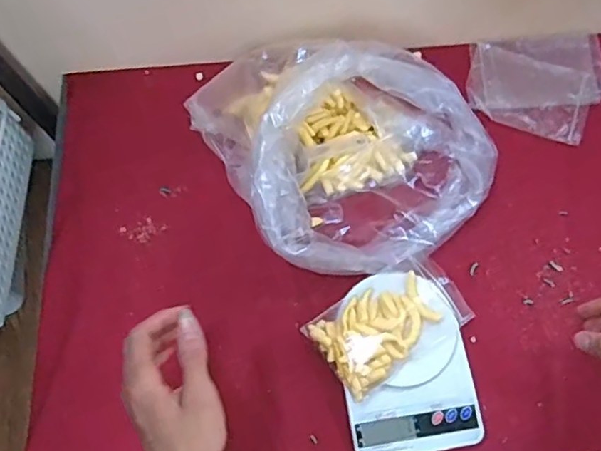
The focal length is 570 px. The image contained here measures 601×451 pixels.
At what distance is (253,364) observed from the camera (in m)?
0.611

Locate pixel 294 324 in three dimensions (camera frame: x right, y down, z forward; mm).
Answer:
(-6, 108, 619)

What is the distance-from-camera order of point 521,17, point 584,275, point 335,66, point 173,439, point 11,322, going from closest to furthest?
point 173,439
point 335,66
point 584,275
point 521,17
point 11,322

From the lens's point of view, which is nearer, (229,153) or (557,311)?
(557,311)

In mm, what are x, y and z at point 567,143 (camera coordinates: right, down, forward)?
(319, -98, 666)

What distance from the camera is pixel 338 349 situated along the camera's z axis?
1.837ft

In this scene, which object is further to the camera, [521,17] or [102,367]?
[521,17]

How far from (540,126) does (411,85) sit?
0.636ft

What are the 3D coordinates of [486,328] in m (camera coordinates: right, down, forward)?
(0.200, 0.110, 0.601)

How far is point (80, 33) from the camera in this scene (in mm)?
690

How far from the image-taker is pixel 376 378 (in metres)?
0.548

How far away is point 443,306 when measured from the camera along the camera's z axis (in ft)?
1.893

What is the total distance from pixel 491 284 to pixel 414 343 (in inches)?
5.00

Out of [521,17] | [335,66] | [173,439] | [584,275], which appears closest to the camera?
[173,439]

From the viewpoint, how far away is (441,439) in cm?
55.9

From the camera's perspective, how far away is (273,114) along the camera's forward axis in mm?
539

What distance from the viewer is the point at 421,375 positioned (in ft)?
1.859

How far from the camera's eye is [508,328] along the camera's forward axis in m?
0.599

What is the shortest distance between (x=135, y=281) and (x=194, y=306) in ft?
0.245

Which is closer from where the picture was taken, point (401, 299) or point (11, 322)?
point (401, 299)

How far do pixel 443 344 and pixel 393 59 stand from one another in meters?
0.296

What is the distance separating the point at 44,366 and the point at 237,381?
0.685 feet

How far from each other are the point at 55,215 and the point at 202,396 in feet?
1.123
